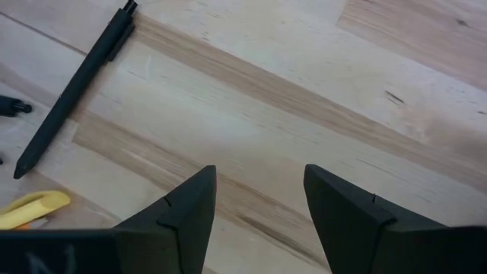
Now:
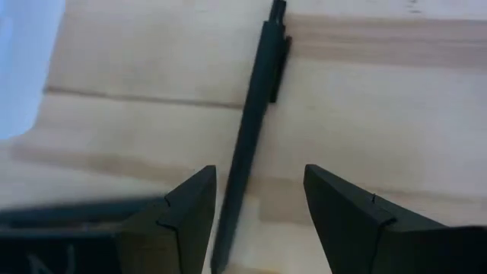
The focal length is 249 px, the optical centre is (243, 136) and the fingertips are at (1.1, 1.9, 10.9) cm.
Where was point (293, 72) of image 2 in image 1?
[131, 47]
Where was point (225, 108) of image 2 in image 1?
[73, 50]
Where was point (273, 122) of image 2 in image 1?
[109, 73]
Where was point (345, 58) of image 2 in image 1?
[162, 50]
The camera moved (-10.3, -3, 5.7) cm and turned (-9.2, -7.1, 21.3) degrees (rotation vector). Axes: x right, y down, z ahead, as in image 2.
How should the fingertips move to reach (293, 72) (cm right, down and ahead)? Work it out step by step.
Same point in image 1: (131, 47)
Lens distortion: small
Without the rotation = (131, 47) rotated by (9.2, 7.1, -21.3) degrees = (129, 49)
Shift in x = 129 - 293 = -164 px
Pixels from centre = 129 - 243 = -114 px
Depth = (focal length * move right - pixels from centre * move ahead) / shift = (249 * (-10.3) - (-114) * 5.7) / (-164) = (-2564.7 - (-649.8)) / (-164) = -1914.9 / (-164) = 11.7 cm
Right of the camera = (x - centre x) * depth / focal length = (293 - 243) * 11.7 / 249 = 2.3 cm
Down from the camera = (y - centre y) * depth / focal length = (72 - 136) * 11.7 / 249 = -3.0 cm
Offset = (right, down, depth) - fingertips = (2.3, -3.0, 11.7) - (1.1, 1.9, 10.9) = (1.2, -4.9, 0.8) cm
Would closing now pinch that exact spot? no
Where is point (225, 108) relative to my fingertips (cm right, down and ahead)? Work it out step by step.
Same point in image 1: (73, 50)
Lens distortion: small
Without the rotation = (73, 50) rotated by (9.2, 7.1, -21.3) degrees = (82, 74)
Shift in x = 82 - 225 = -143 px
Pixels from centre = 82 - 243 = -161 px
Depth = (focal length * move right - pixels from centre * move ahead) / shift = (249 * (-10.3) - (-161) * 5.7) / (-143) = (-2564.7 - (-917.7)) / (-143) = -1647 / (-143) = 11.5 cm
Right of the camera = (x - centre x) * depth / focal length = (225 - 243) * 11.5 / 249 = -0.8 cm
Down from the camera = (y - centre y) * depth / focal length = (108 - 136) * 11.5 / 249 = -1.3 cm
Offset = (right, down, depth) - fingertips = (-0.8, -1.3, 11.5) - (1.1, 1.9, 10.9) = (-1.9, -3.2, 0.6) cm
Would closing now pinch that exact spot? no
